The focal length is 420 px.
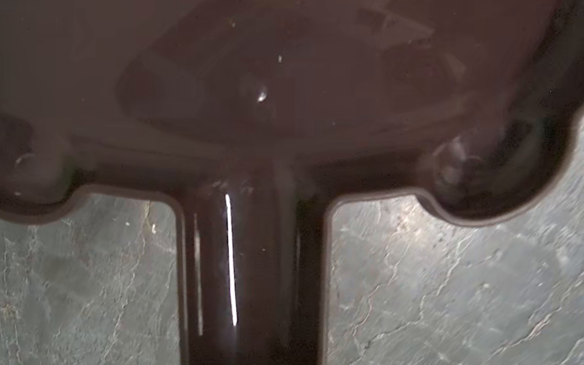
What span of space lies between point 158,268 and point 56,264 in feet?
0.197

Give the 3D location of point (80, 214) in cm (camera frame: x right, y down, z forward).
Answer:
(-11.5, 1.6, 21.7)

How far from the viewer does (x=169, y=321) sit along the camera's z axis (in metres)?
0.238

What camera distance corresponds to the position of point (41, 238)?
0.222 metres

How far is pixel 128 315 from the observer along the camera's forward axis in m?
0.237

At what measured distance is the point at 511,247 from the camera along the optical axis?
22.1 cm

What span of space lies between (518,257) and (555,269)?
0.020 m

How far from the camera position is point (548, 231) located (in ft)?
0.717

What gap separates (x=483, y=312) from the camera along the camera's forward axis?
23.3cm

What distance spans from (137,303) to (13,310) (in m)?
0.080

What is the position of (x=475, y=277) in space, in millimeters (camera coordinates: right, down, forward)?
(94, 47, 227)

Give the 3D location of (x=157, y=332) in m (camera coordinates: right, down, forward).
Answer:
(-0.081, 0.083, 0.241)

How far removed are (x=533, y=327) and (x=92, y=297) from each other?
0.804 feet

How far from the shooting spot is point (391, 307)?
0.233 meters

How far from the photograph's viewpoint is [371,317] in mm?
235

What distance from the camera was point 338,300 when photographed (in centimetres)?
23.2
